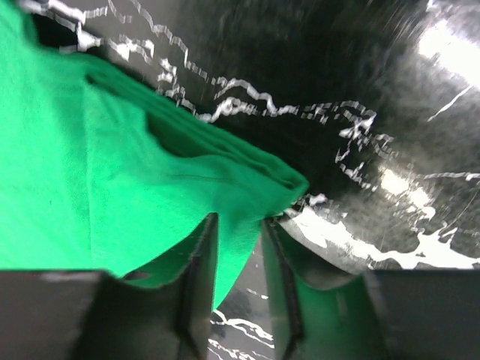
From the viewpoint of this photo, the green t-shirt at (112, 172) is sixteen centimetres away.
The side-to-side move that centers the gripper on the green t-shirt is seven centimetres left.
